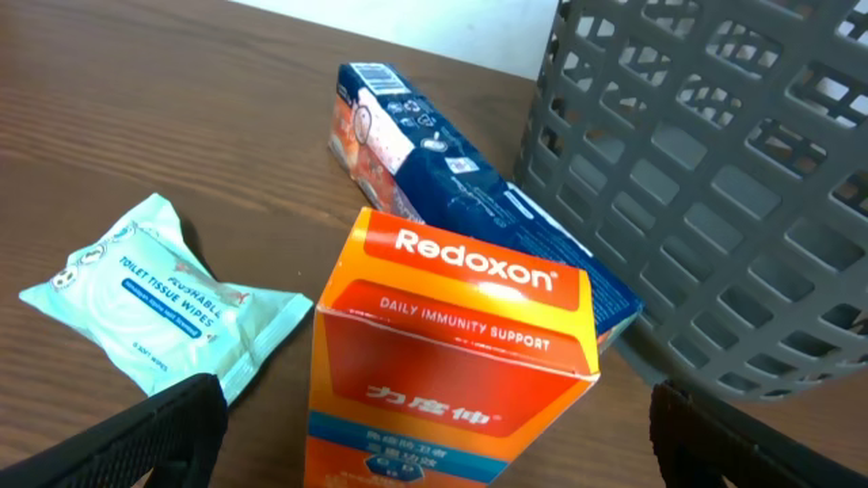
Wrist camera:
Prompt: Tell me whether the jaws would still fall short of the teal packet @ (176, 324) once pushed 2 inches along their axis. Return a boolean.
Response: true

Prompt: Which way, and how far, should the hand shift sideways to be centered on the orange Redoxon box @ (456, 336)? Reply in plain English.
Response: 0.2 inches to the right to line up with the orange Redoxon box @ (456, 336).

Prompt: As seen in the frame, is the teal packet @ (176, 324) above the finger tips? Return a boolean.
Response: True.

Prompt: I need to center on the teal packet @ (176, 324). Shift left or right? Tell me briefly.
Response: I'm going with left.

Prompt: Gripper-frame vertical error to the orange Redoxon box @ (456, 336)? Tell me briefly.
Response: 0.3 inches up in the tool frame.

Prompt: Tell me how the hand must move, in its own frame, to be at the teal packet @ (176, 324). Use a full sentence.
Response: Go 4.6 inches to the left, 1.9 inches down and 3.6 inches forward.

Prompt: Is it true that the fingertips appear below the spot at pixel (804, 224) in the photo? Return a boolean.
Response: True.

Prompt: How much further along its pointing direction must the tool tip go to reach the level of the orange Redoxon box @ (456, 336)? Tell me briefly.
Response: 0.4 inches or so.

